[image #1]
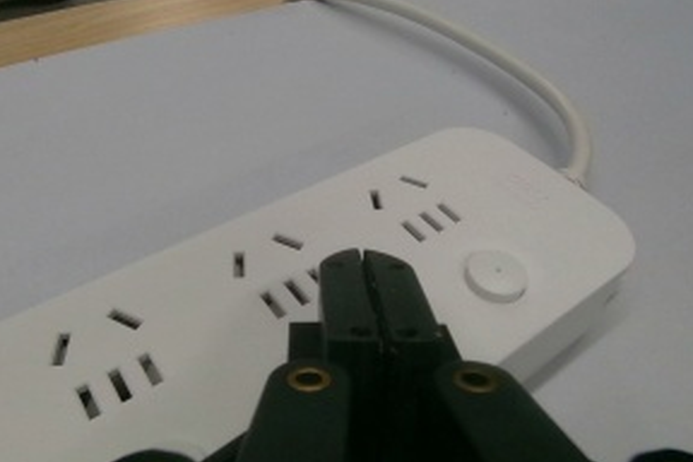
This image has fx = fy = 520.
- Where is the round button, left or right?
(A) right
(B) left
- (A) right
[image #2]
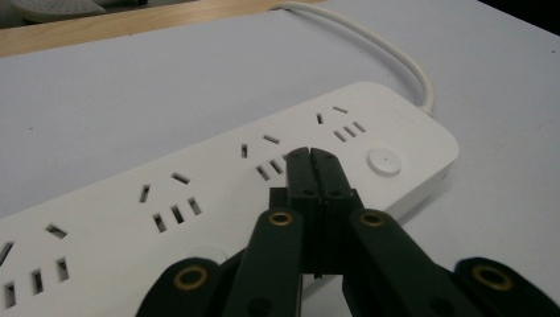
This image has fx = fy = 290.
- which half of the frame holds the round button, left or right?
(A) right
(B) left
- (A) right
